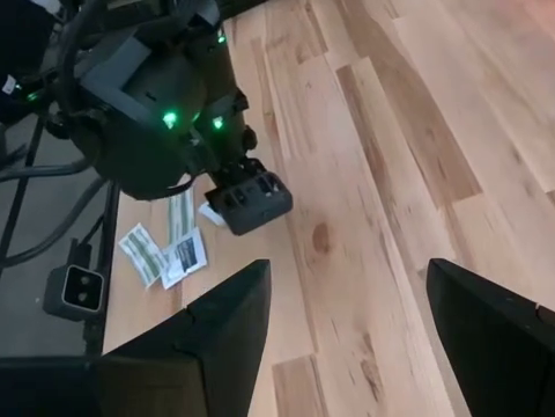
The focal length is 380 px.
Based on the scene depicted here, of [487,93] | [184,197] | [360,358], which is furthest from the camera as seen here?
[184,197]

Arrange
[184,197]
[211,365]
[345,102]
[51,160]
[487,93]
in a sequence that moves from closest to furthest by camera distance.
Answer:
[211,365], [487,93], [345,102], [184,197], [51,160]

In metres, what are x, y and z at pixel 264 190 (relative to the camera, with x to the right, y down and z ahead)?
(-0.011, -0.016, 0.342)

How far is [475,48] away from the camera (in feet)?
1.28

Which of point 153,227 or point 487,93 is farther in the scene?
point 153,227

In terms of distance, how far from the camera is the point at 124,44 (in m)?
0.24

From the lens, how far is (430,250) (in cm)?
30.9

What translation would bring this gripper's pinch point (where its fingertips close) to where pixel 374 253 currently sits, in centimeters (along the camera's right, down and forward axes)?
(6.5, 2.2, 22.3)

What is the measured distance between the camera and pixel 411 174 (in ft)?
1.15

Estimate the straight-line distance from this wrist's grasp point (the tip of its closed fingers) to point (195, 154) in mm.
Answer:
172

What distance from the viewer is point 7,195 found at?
2.35 metres

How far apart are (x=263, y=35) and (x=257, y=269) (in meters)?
0.54

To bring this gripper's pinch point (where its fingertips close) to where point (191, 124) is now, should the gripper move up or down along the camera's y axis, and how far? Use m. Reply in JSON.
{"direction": "up", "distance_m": 0.073}

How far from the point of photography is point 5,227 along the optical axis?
219.5 cm

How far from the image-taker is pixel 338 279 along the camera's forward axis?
0.33 meters

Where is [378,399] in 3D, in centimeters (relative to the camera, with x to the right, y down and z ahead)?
(7.6, 14.3, 27.4)

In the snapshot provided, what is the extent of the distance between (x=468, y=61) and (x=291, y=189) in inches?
9.39

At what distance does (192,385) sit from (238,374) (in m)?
0.02

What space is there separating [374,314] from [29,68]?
0.77 meters

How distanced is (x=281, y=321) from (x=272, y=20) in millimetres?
453

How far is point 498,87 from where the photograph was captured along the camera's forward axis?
356mm

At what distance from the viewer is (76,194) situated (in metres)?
2.06

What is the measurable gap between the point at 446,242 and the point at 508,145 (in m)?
0.11

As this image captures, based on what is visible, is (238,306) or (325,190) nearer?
(238,306)

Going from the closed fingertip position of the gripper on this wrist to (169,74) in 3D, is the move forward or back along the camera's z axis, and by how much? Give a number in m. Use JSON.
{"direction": "forward", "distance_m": 0.139}

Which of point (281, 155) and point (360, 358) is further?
point (281, 155)

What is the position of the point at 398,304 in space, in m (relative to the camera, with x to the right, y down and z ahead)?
(0.100, 0.079, 0.300)
